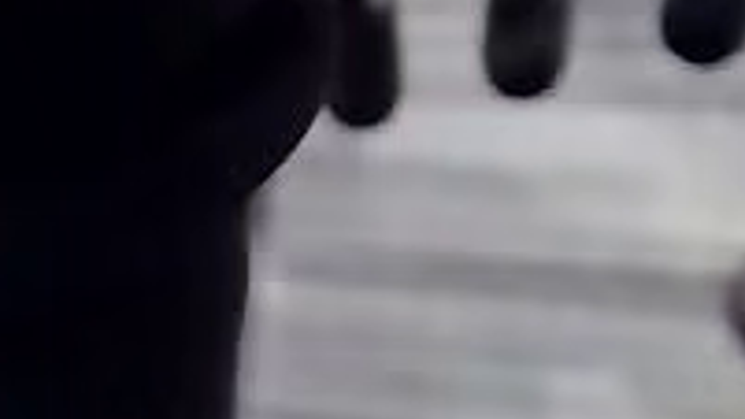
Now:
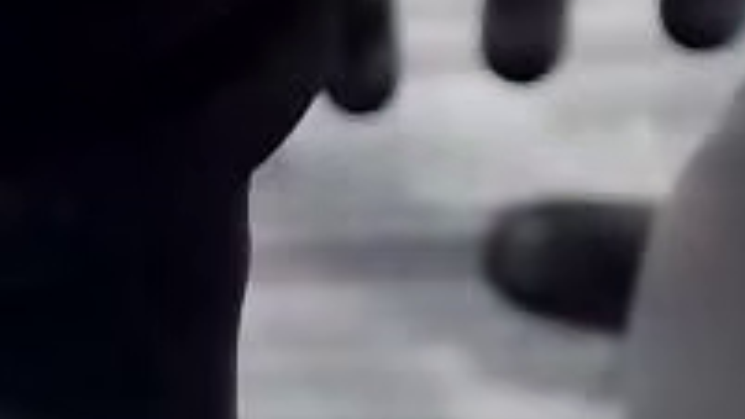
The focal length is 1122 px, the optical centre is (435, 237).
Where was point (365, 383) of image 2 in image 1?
[579, 406]
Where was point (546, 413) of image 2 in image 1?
out of view
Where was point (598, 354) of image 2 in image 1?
out of view
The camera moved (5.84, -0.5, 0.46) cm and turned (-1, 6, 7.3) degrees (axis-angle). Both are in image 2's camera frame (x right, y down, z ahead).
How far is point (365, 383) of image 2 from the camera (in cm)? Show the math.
In image 1: (579, 406)
Lens distortion: small
Corrected for the turn = (579, 406) rotated by (1, -6, -7.3) degrees = (480, 373)
Parallax in x = 480 − 365 = 115 px
Pixels from centre = 480 − 435 = 45 px
Depth = (focal length × move right − pixels from centre × move ahead) ÷ parallax = (1122 × 5.84 − 45 × 0.46) ÷ 115 = (6552.48 − 20.7) ÷ 115 = 6531.78 ÷ 115 = 56.8 cm
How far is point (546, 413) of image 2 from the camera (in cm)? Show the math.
In image 1: out of view, so can't triangulate
Depth ≈ 54.7 cm
